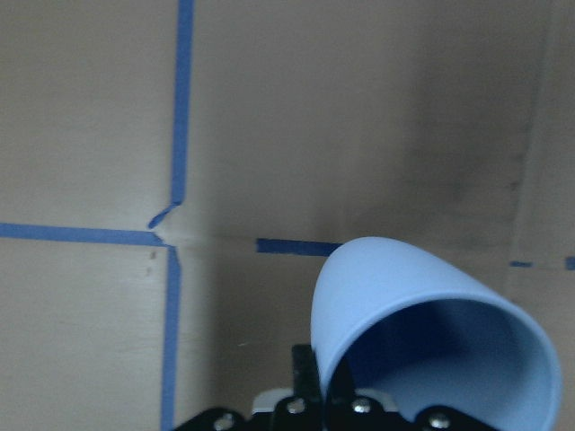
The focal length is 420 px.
Operator: How distant is the point at x=556, y=92 from the point at x=480, y=64?
A) 8 cm
B) 6 cm
Robot: B
Operator: Along the viewing direction, how far away is the point at x=505, y=21?
A) 27 cm
B) 14 cm
Robot: A
Operator: Quick sanity check: the point at x=454, y=362 more than 8 cm out from the camera?
A) Yes
B) No
Robot: A
Operator: Can you estimate how far the point at x=384, y=77 is from the point at x=363, y=233?
A) 3 cm
B) 5 cm
C) 11 cm
D) 20 cm
Robot: C
Operator: Check whether the distance from the camera to the point at x=480, y=64 is below 60 cm.
A) Yes
B) No
Robot: A
Operator: how far apart the point at x=560, y=146 and the point at x=454, y=362
A) 19 cm
B) 40 cm
Robot: A
